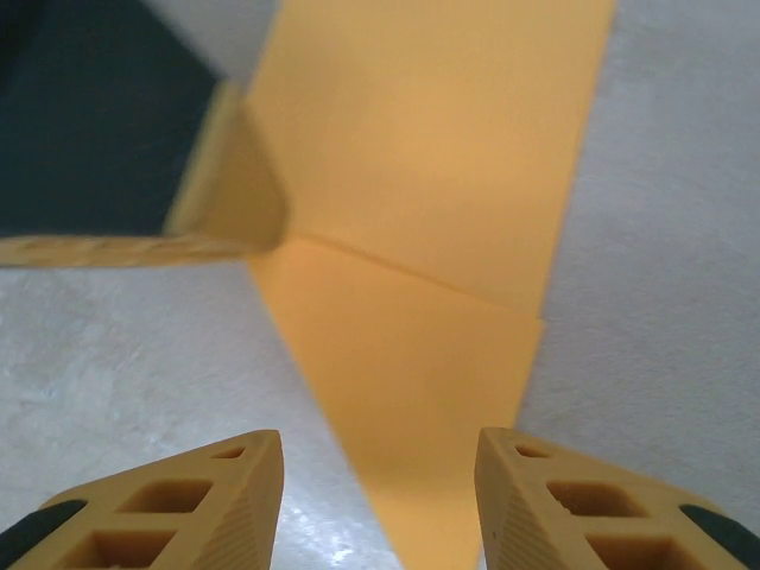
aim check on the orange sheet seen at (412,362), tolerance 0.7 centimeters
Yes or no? no
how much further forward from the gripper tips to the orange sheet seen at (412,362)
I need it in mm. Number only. 49
